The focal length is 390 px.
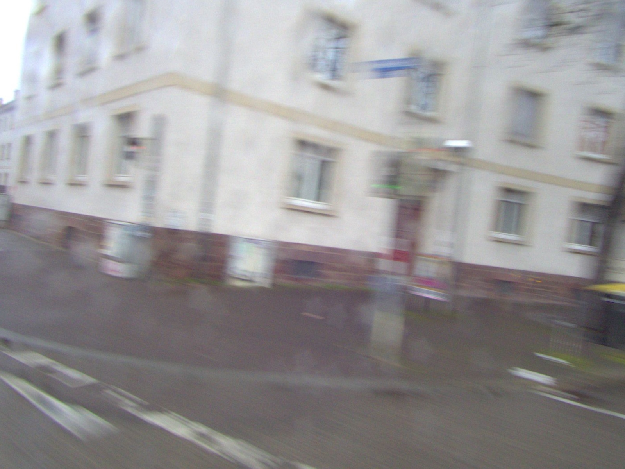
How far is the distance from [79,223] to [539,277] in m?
13.8

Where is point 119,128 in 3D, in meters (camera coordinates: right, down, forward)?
(-4.75, -2.51, 9.84)

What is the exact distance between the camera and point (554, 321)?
8.88m

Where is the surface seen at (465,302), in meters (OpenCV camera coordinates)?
(4.24, 1.80, 10.39)

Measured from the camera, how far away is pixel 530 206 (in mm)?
12127

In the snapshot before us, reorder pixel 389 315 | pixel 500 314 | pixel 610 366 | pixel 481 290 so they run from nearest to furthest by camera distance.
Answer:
pixel 389 315
pixel 610 366
pixel 500 314
pixel 481 290

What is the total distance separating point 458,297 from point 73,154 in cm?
1185

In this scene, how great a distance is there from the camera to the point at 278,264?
9.27 m

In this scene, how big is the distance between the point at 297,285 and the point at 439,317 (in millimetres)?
3391

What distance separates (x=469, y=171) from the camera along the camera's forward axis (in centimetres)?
1125

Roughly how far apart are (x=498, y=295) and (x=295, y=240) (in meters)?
6.85

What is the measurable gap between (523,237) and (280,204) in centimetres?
818

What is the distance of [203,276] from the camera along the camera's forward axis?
329 inches

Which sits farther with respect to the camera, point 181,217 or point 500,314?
point 500,314

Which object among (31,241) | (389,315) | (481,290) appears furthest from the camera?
(31,241)

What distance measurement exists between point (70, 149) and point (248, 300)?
798cm

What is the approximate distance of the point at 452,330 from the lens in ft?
23.6

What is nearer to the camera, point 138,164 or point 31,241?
point 138,164

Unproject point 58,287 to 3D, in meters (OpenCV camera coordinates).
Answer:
(-4.47, 0.91, 7.00)

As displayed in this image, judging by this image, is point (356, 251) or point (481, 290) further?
point (481, 290)

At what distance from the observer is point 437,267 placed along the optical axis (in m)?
7.94

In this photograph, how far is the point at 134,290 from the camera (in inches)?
285

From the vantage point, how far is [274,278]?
9218 mm
